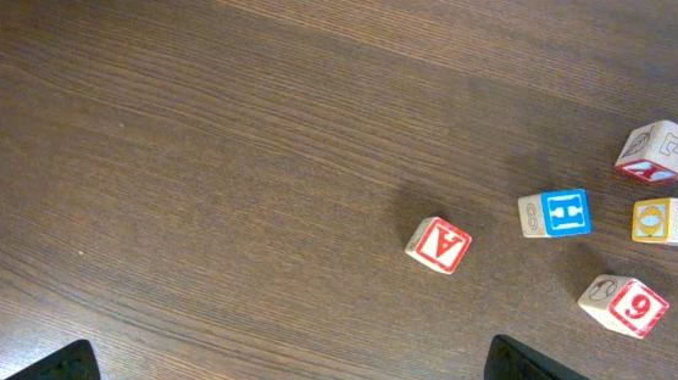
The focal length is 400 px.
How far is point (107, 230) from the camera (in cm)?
31.6
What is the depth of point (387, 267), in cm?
30.2
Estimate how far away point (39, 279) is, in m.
0.316
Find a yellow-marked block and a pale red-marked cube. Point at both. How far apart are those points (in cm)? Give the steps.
Yellow-marked block: pixel (657, 219), depth ~ 27.1 cm
Pale red-marked cube: pixel (654, 151), depth ~ 26.6 cm
Gap in the image plane ~ 4.7 cm
Depth gap = 27.1 - 26.6 = 0.5 cm
Distance = sqrt(gap in the image plane**2 + depth gap**2) = sqrt(4.7**2 + 0.5**2) = 4.7 cm
